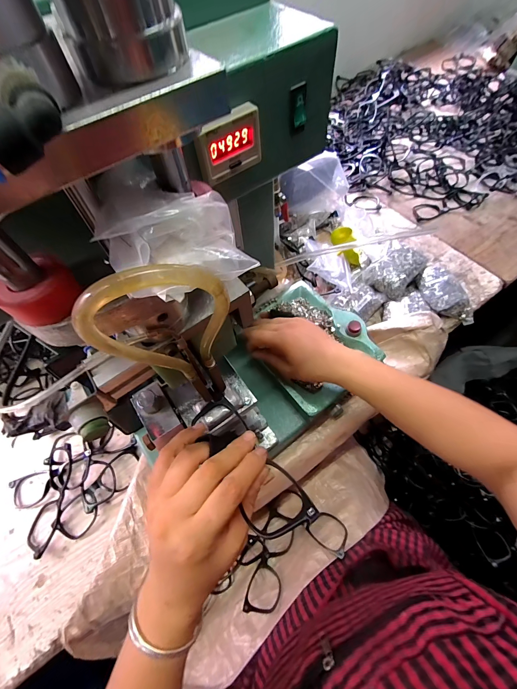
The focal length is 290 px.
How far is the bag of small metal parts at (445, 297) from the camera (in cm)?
53.9
